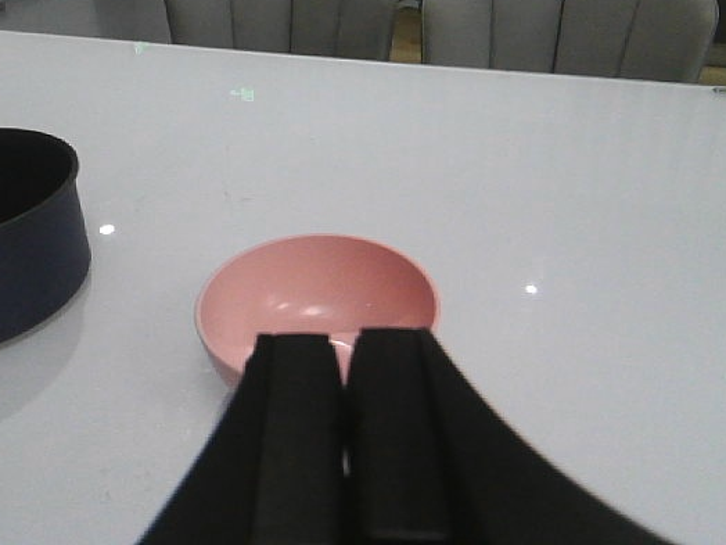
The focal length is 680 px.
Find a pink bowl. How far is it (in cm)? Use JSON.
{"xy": [327, 284], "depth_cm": 43.4}
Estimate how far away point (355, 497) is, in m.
0.09
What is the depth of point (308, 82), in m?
0.85
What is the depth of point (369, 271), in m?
0.43
